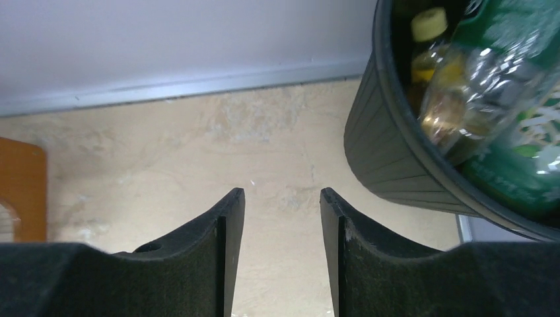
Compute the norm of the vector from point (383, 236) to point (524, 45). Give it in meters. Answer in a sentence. The actual distance between point (383, 236) and point (524, 45) is close to 0.169 meters.
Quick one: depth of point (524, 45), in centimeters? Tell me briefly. From the lens, point (524, 45) is about 16.8 centimeters away.
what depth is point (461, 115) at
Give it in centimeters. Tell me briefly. The z-distance from the camera to point (461, 115) is 20.5 centimeters.
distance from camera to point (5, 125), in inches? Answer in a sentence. From the viewpoint of this photo, point (5, 125) is 17.4 inches away.
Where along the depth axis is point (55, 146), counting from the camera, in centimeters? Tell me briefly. In camera coordinates, point (55, 146) has a depth of 43.5 centimeters.
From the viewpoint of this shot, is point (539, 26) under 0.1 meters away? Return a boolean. False
